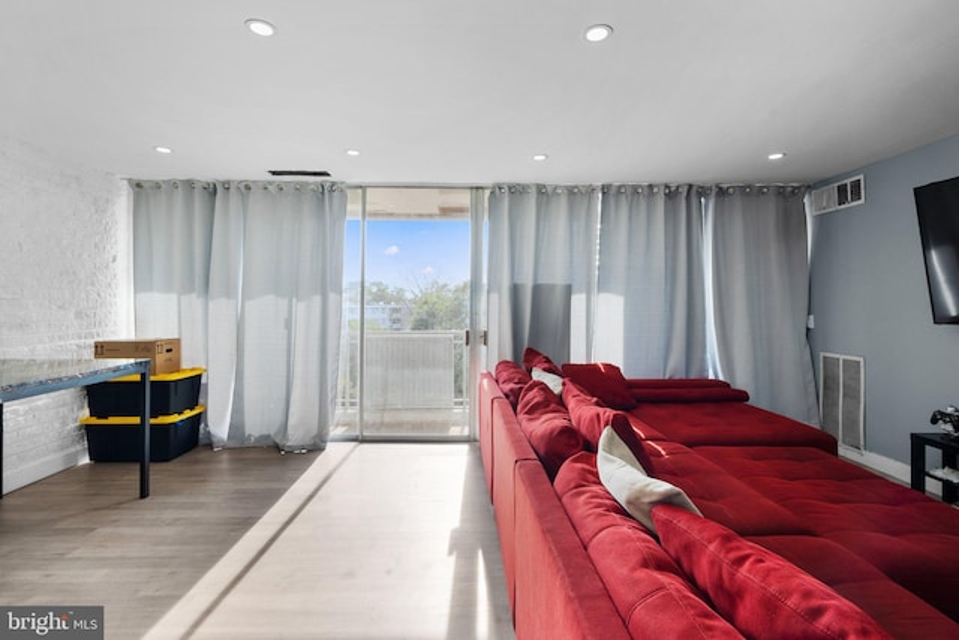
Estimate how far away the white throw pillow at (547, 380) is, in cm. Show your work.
Edges: (531, 369), (563, 389)
True size ≈ 23.8 cm
Size in pixels = √((563 − 531)² + (389 − 369)²) = 38 px
Focal length ≈ 430 px
Distance = focal length × true size / size in pixels = 430 × 23.8 / 38 = 269.3 cm
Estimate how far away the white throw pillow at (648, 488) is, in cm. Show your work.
Edges: (604, 428), (702, 516)
True size ≈ 34.1 cm
Size in pixels = √((702 − 604)² + (516 − 428)²) = 132 px
Distance = focal length × true size / size in pixels = 430 × 34.1 / 132 = 111.1 cm
